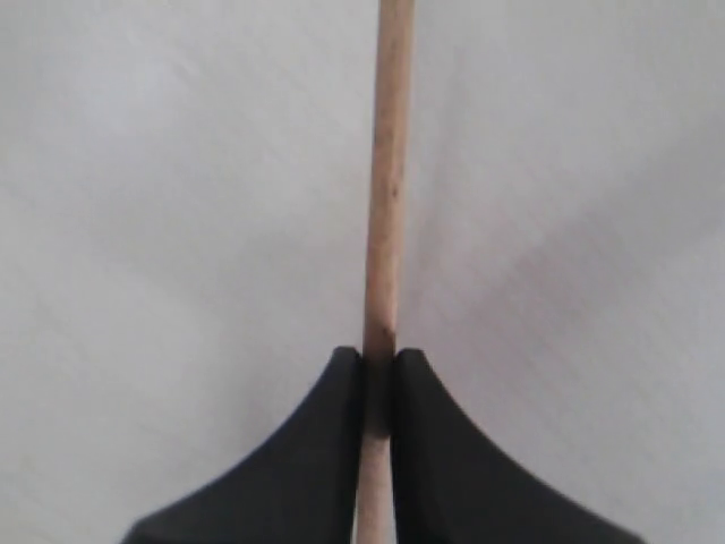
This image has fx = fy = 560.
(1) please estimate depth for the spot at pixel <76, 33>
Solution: roughly 5 inches
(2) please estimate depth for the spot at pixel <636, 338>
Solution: roughly 5 inches
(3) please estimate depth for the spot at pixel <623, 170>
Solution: roughly 5 inches
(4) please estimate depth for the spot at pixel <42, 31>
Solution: roughly 5 inches
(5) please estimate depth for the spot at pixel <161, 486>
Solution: roughly 6 inches
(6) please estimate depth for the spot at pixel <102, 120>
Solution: roughly 5 inches
